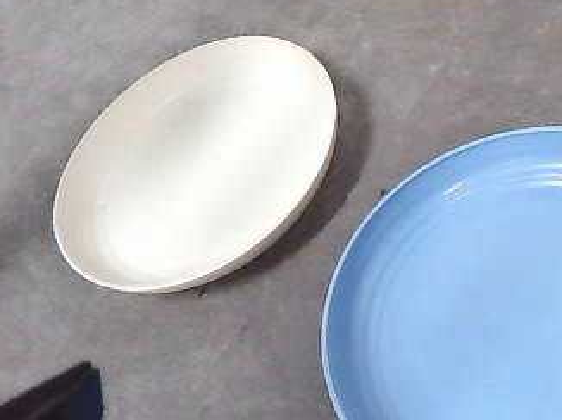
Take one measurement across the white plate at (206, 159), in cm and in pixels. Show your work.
Physical size ~ 19.6 cm
Edges: (86, 278), (309, 55)
Size in pixels = sqrt((309 - 86)**2 + (278 - 55)**2) = 315 px
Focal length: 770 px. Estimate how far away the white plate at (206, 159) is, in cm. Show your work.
Depth = focal length * physical size / size in pixels = 770 * 19.6 / 315 = 47.9 cm
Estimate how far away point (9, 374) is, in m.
0.475
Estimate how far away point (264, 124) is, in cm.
51.5
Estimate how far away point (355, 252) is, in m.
0.400
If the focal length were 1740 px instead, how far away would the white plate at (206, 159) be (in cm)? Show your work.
Depth = focal length * physical size / size in pixels = 1740 * 19.6 / 315 = 108.3 cm
